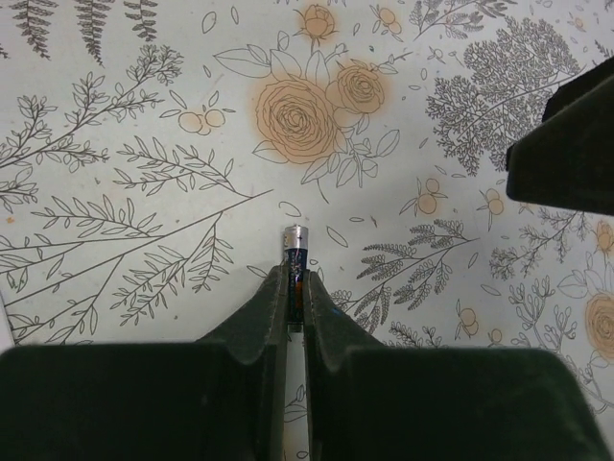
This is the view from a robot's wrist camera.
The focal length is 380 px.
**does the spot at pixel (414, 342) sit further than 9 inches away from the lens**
No

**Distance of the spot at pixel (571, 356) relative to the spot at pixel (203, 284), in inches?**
About 8.0 inches, straight-line.

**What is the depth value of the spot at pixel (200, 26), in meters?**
Maybe 0.164 meters.

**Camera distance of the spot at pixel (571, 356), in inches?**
About 8.1 inches from the camera.

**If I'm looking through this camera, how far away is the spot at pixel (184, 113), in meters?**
The depth is 0.154 meters.

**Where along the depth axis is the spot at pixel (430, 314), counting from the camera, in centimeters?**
Its depth is about 17.8 centimeters.

